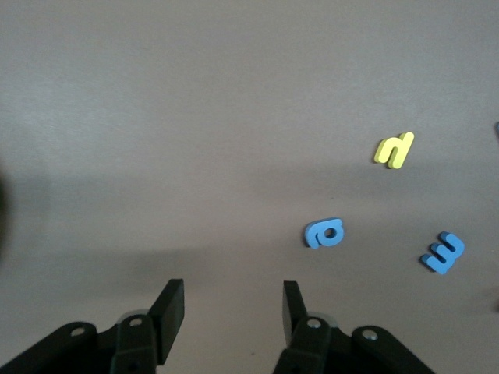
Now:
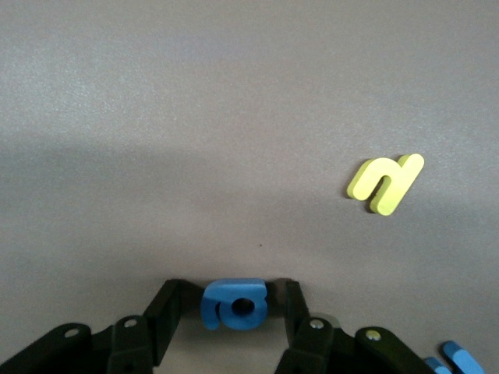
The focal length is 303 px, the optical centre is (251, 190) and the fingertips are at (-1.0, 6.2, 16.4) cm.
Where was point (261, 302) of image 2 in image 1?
[340, 228]
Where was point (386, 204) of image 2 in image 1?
[397, 162]
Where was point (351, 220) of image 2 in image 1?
[379, 174]
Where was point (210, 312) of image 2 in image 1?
[313, 239]
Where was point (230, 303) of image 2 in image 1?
[323, 232]
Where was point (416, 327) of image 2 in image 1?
[423, 228]
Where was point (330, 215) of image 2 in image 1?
[367, 174]
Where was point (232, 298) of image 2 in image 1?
[324, 229]
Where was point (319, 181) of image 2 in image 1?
[358, 156]
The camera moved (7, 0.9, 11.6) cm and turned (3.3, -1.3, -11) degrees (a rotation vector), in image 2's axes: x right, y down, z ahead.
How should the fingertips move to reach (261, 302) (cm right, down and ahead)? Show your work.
In image 1: (340, 228)
Lens distortion: small
With the camera's turn undone = (340, 228) rotated by (-3.3, 1.3, 11) degrees = (338, 263)
Disparity in x = 338 - 261 = 77 px
Pixels from centre = 338 - 251 = 87 px
Depth = (focal length * move right - pixels from centre * move ahead) / disparity = (303 * 7 - 87 * 11.6) / 77 = (2121 - 1009.2) / 77 = 1111.8 / 77 = 14.4 cm
Right of the camera = (x - centre x) * depth / focal length = (261 - 251) * 14.4 / 303 = 0.5 cm
Down from the camera = (y - centre y) * depth / focal length = (302 - 190) * 14.4 / 303 = 5.3 cm
Offset = (right, down, depth) - fingertips = (0.5, 5.3, 14.4) - (-1.0, 6.2, 16.4) = (1.5, -0.9, -2.0) cm
Between the fingers? yes
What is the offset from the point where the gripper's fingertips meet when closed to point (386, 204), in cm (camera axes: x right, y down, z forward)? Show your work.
In image 1: (397, 162)
Lens distortion: small, but the parallax is too slight for a reliable depth
Depth: about 14.5 cm
Right of the camera = (x - centre x) * depth / focal length = (386 - 251) * 14.5 / 303 = 6.5 cm
Down from the camera = (y - centre y) * depth / focal length = (204 - 190) * 14.5 / 303 = 0.7 cm
Offset = (right, down, depth) - fingertips = (6.5, 0.7, 14.5) - (-1.0, 6.2, 16.4) = (7.5, -5.5, -1.9) cm
Between the fingers? no
